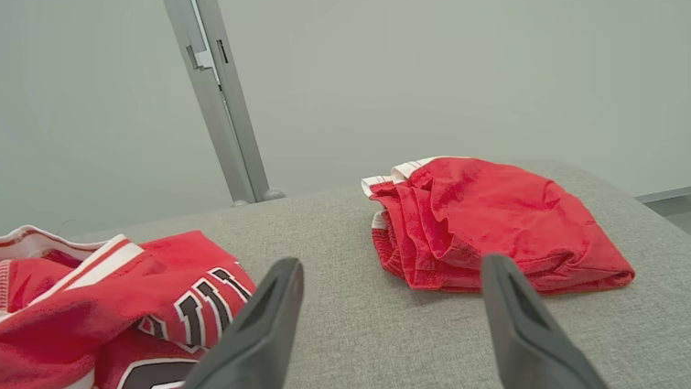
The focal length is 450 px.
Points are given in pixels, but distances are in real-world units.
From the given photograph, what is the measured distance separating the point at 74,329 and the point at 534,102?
2.572 feet

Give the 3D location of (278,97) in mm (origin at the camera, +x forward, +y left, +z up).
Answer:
(752, 107, 155)

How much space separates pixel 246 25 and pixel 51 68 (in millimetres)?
292

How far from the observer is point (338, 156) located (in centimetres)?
80.2

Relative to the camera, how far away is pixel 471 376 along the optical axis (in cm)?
23.6

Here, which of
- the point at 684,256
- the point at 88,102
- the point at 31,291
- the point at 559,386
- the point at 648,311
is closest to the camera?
the point at 559,386

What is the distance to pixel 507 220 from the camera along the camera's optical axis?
0.315 m

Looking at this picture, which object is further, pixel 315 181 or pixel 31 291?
pixel 315 181

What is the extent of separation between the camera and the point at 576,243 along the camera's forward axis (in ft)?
0.917

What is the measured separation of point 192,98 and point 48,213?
32.7 centimetres

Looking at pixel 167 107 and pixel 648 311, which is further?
pixel 167 107

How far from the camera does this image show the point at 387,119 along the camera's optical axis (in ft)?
2.566

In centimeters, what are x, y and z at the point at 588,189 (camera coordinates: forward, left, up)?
(43.0, -24.0, 0.5)

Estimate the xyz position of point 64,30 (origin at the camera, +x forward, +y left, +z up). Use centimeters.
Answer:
(67.6, 40.0, 23.3)

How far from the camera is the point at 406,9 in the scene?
71.4 cm

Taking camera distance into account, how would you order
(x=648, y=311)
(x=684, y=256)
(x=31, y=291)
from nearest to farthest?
(x=31, y=291)
(x=648, y=311)
(x=684, y=256)

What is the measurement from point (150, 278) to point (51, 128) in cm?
64.0

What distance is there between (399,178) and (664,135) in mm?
750

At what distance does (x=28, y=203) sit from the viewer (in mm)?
773

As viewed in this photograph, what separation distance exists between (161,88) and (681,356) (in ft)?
2.374

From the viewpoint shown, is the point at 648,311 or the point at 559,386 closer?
the point at 559,386

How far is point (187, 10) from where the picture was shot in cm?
68.3

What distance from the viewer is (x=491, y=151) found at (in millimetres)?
824
